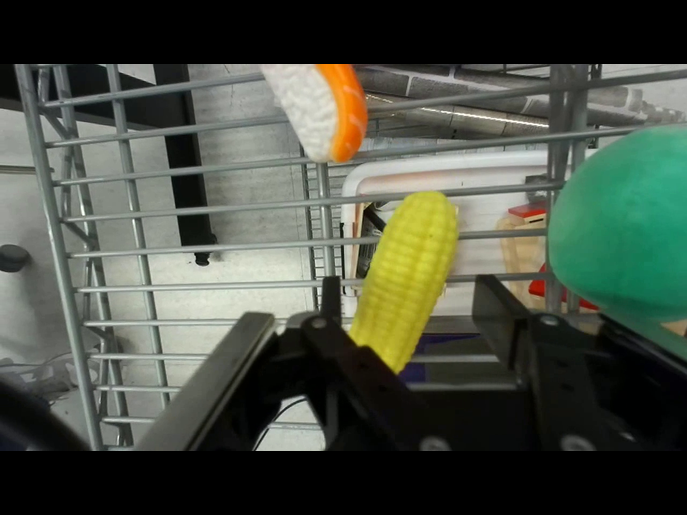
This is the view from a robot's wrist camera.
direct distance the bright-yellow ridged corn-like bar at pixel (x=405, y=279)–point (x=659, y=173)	8 cm.
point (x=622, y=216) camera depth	12 cm.
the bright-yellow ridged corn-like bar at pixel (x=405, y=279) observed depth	15 cm.
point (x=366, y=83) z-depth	68 cm.
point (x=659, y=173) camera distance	11 cm.
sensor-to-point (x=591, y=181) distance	13 cm.
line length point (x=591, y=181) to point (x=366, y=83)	62 cm.
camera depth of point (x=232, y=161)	92 cm.
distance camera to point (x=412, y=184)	57 cm.
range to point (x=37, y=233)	105 cm.
